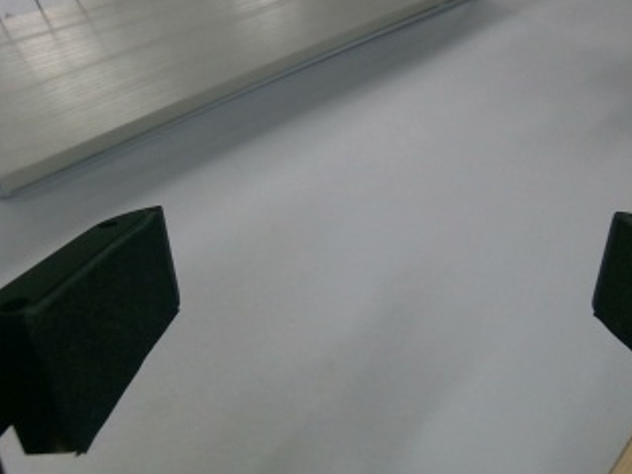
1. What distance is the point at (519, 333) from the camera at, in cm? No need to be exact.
Maybe 18cm.
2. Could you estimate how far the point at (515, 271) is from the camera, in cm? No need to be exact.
About 20cm from the camera.
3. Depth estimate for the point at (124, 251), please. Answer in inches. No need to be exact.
It's about 3in away.
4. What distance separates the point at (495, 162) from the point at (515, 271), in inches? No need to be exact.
It comes to 3in.
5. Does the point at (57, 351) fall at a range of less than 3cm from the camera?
no
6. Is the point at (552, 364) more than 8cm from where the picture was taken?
yes
